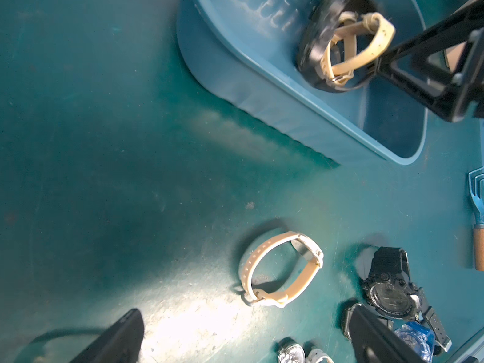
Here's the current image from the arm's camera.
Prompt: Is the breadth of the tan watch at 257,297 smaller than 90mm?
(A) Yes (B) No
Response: (A)

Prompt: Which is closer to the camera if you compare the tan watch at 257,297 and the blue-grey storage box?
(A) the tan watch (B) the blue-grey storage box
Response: (B)

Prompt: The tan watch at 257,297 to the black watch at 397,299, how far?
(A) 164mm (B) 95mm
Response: (A)

